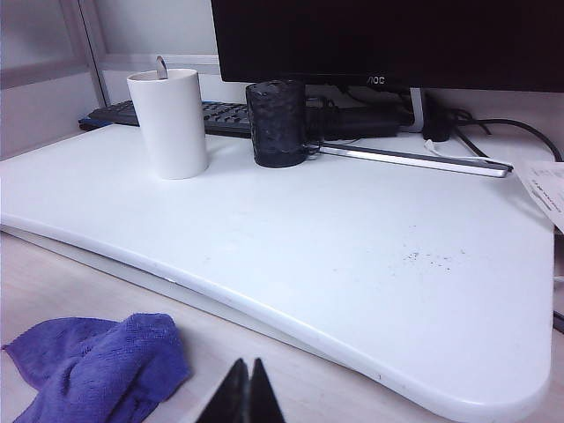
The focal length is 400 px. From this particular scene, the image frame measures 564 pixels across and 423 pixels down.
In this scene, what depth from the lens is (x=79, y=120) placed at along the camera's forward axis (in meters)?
0.941

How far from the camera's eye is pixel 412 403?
0.262 metres

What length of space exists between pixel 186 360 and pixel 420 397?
0.535 feet

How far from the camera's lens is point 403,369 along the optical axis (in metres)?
0.232

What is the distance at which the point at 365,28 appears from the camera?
0.505m

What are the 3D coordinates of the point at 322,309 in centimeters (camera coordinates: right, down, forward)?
(2.5, 7.0, 28.1)

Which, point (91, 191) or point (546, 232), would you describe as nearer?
point (546, 232)

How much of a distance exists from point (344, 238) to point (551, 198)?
0.193m

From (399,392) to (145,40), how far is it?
858mm

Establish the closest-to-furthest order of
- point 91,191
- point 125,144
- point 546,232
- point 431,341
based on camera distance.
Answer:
point 431,341 → point 546,232 → point 91,191 → point 125,144

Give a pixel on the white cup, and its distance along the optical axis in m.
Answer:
(168, 122), 0.474 m

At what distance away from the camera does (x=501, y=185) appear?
43.3 centimetres

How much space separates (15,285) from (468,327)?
42.9 cm

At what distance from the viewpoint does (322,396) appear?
27.2 centimetres

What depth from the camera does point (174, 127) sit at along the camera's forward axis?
0.478 metres

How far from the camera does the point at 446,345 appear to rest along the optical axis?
0.246 m

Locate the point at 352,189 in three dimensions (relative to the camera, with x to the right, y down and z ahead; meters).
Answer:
(0.073, -0.023, 0.448)

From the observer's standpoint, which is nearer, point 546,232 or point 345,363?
point 345,363
